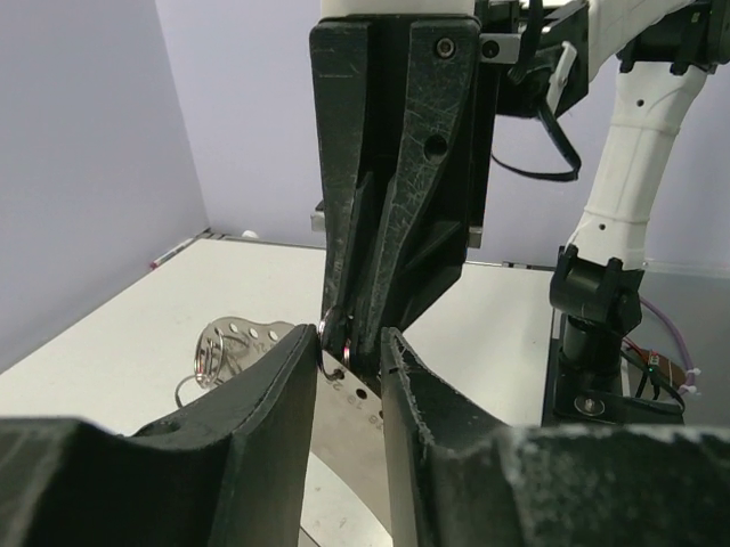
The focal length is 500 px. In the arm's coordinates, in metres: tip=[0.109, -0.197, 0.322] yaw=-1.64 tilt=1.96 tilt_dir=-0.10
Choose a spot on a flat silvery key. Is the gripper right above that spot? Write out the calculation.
Flat silvery key: at (346, 416)
Going straight down, the gripper lands at: (354, 401)
Gap right in the picture ≈ -0.003 m
Gap up in the picture ≈ -0.002 m
Picture right, in the arm's axes = (cos(yaw), sin(yaw)) = (cos(-1.64), sin(-1.64)) = (-0.069, -0.998)
Picture up, in the arm's axes = (-sin(yaw), cos(yaw)) = (0.998, -0.069)
Move = gap right * picture right + gap up * picture up = -0.003 * (-0.069, -0.998) + (-0.002) * (0.998, -0.069) = (-0.002, 0.003) m
New position = tip + move = (0.109, -0.197) + (-0.002, 0.003) = (0.107, -0.194) m
Length of the move = sqrt((-0.002)^2 + 0.003^2) = 0.004 m
Lined up (within 0.02 m)? 0.004 < 0.02, so yes
